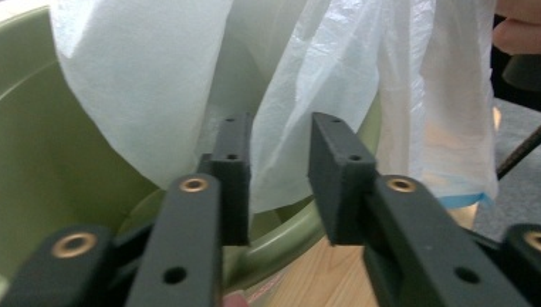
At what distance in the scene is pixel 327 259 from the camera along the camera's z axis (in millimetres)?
296

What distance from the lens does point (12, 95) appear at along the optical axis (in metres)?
0.178

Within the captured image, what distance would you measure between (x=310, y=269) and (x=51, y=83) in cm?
25.5

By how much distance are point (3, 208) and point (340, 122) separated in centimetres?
18.5

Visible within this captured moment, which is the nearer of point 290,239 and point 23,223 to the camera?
point 290,239

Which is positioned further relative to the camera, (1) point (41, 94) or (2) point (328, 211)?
(1) point (41, 94)

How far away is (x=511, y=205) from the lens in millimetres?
1166

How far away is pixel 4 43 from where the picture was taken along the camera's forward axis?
171mm

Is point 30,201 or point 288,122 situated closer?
point 288,122

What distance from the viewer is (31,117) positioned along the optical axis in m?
0.191

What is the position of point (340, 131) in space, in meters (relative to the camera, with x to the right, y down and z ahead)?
(0.022, -0.007, 0.096)

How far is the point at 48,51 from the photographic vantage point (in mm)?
193

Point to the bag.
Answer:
[152, 70]

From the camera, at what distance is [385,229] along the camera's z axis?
67 millimetres

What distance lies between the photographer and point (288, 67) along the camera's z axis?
4.25 inches

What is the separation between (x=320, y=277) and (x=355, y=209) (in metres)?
0.226

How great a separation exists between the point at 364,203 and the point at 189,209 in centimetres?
4.3

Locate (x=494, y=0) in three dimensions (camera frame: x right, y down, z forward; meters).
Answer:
(0.105, -0.072, 0.145)
